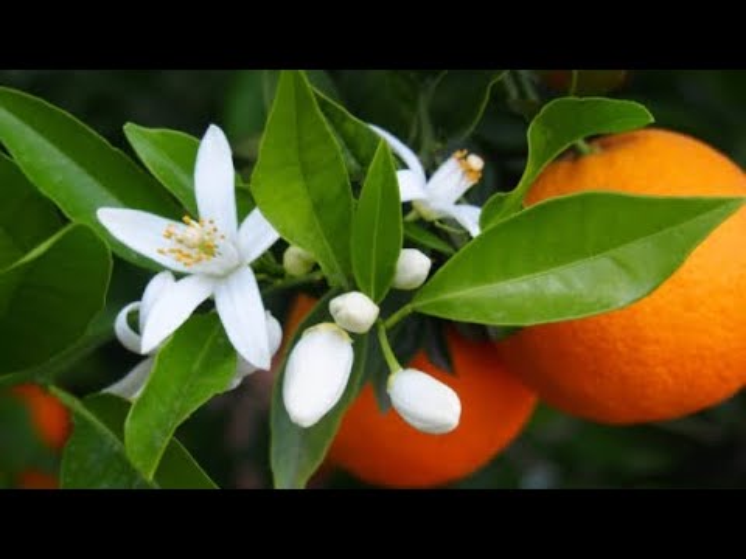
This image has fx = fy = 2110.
Please tell me how long the white flower at 204,256 is.
40 mm.
Please tell me how long the flower center at 193,241 is.
11 mm.
Please tell me how long the white bud at 317,373 is.
17 mm.
How wide does the white petal at 216,182 measure?
6 mm.
